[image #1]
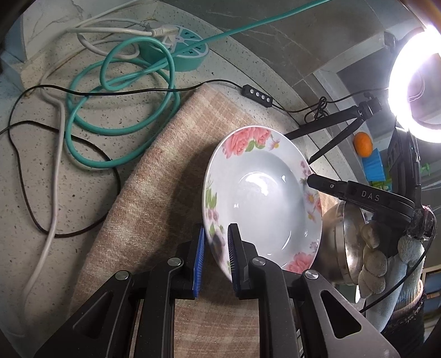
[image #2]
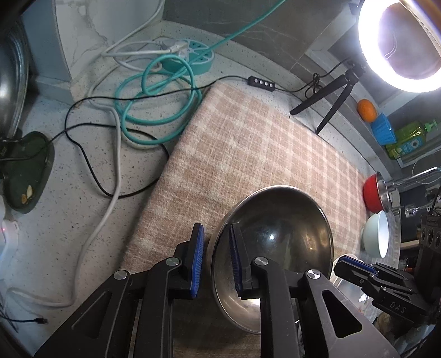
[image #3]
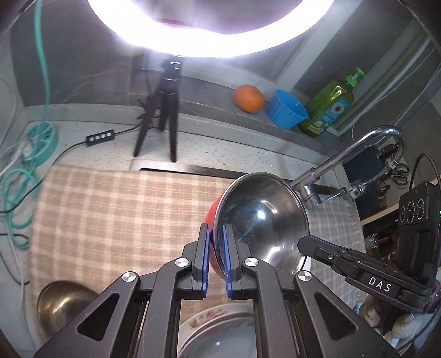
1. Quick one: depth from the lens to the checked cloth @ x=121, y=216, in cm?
Roughly 24.0 cm
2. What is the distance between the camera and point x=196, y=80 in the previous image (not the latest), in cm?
Roughly 29.8 cm
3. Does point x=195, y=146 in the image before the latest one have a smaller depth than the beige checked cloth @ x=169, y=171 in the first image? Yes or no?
No
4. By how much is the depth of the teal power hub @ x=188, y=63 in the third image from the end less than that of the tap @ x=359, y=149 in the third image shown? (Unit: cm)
5.1 cm
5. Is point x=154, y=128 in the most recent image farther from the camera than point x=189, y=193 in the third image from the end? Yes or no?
Yes
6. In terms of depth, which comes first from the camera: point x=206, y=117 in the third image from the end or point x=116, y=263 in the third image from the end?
Point x=116, y=263 in the third image from the end
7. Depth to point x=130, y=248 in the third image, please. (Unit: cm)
Roughly 22.3 cm
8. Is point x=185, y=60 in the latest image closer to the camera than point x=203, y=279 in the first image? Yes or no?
No
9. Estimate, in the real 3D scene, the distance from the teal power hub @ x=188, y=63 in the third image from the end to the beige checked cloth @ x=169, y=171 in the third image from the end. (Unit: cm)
Roughly 18.5 cm
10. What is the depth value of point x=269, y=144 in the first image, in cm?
Roughly 19.3 cm
